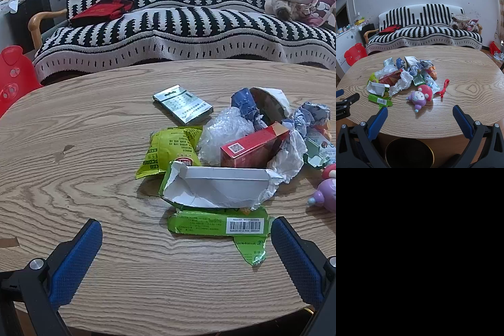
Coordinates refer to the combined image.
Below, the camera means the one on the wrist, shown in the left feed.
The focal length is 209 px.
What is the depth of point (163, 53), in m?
0.782
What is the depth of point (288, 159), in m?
0.230
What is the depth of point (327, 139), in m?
0.269
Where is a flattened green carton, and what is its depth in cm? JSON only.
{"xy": [217, 224], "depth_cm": 20.5}
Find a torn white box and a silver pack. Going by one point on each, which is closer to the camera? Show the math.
Torn white box: at (217, 183), depth ≈ 20.7 cm
Silver pack: at (182, 105), depth ≈ 33.7 cm
Compare the depths: 20.7 < 33.7
Closer: torn white box
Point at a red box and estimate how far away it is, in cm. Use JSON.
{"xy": [253, 146], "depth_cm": 21.3}
